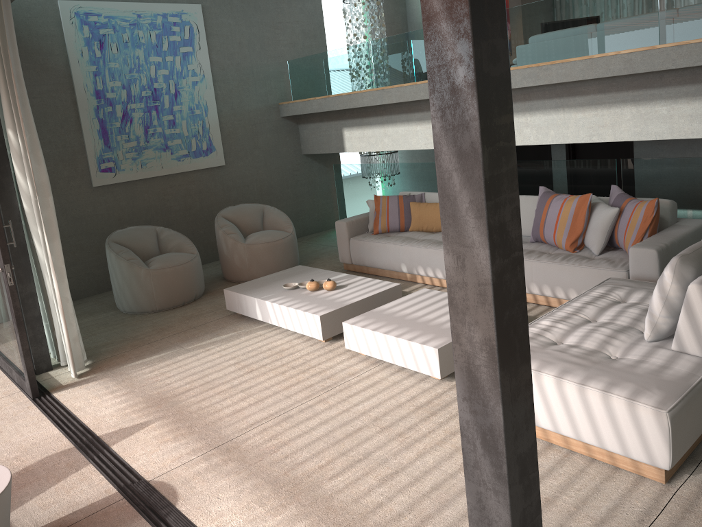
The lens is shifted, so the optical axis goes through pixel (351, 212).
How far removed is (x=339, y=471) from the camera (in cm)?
300

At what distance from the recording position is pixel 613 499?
257 centimetres

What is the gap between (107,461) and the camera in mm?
3349

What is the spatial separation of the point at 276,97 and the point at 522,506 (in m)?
7.66

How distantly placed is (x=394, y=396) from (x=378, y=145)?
4.42 m

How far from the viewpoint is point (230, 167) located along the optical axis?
8.09 metres

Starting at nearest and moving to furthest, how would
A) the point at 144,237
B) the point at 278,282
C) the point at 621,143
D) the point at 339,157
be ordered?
the point at 278,282, the point at 144,237, the point at 621,143, the point at 339,157

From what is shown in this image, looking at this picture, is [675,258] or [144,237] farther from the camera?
[144,237]

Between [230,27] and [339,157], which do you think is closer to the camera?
[230,27]

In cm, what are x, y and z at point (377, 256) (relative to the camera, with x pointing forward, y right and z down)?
(626, 27, 46)

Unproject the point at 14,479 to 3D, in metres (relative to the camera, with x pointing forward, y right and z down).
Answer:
(3.32, -1.85, 1.46)

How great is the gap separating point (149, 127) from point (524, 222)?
4.51 meters

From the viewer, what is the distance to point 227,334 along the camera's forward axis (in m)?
5.16

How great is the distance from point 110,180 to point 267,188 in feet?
7.20

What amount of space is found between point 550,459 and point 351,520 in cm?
100

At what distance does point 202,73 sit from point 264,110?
1030 millimetres

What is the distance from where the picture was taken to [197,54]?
7674 millimetres

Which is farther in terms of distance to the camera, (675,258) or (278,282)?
(278,282)

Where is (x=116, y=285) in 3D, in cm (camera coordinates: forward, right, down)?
(607, -235, 73)

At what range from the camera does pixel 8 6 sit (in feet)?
13.9

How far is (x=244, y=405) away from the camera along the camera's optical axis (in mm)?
3821

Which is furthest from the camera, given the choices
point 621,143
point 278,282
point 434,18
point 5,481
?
point 621,143

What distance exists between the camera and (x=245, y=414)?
3700mm
